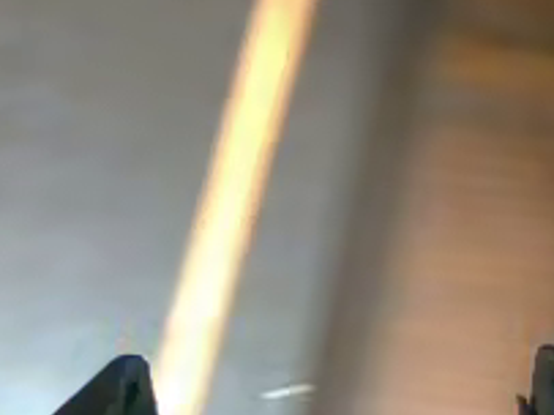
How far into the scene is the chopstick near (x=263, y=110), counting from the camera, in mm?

233 millimetres.

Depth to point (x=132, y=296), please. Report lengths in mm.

235 millimetres.

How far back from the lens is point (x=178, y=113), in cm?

23.5 centimetres.

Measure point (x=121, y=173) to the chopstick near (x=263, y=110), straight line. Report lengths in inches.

1.6 inches.

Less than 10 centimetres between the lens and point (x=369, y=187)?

No.

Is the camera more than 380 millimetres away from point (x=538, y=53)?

No.

